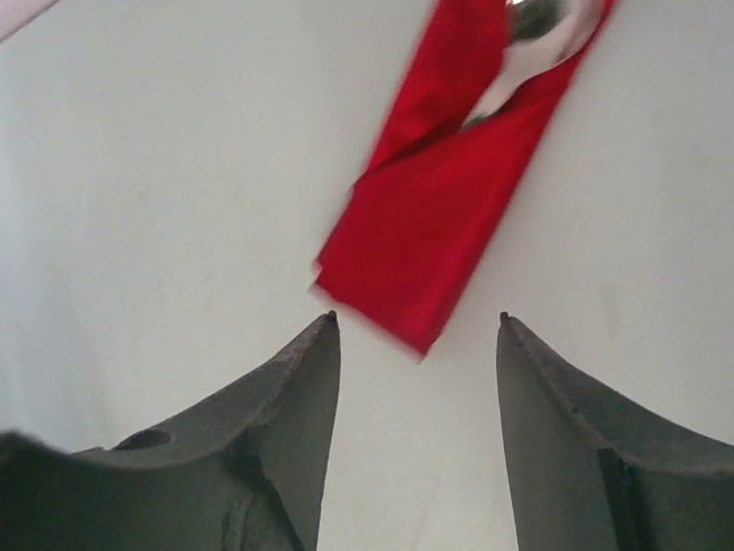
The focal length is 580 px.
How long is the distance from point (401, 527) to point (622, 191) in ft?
0.807

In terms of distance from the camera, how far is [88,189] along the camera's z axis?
1.647ft

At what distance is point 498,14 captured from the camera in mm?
271

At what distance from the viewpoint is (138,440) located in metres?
0.079

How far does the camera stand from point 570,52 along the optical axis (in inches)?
10.40

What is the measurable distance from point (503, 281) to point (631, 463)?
0.837ft

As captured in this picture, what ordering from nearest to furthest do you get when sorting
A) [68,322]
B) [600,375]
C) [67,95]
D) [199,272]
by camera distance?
[600,375] < [199,272] < [67,95] < [68,322]

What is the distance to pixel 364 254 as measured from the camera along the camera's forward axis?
322 mm

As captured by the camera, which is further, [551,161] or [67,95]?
[67,95]

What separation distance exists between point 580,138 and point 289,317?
0.723ft

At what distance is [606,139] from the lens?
0.270 metres

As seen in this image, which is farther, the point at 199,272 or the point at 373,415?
the point at 199,272

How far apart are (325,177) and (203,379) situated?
0.626 ft

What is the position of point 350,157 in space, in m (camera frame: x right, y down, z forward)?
(-0.009, -0.072, 0.354)

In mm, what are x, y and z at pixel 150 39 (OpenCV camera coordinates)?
(-160, -176, 439)

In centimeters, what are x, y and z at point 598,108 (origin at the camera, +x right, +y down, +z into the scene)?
(11.4, -8.2, 27.1)

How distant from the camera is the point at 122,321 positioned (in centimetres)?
49.9

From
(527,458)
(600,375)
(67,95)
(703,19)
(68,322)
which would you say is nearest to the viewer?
(527,458)

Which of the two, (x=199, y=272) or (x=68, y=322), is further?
(x=68, y=322)

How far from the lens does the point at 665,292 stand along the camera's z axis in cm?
26.5

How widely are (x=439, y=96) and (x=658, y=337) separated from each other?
0.538 feet

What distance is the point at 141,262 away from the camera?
0.476 meters
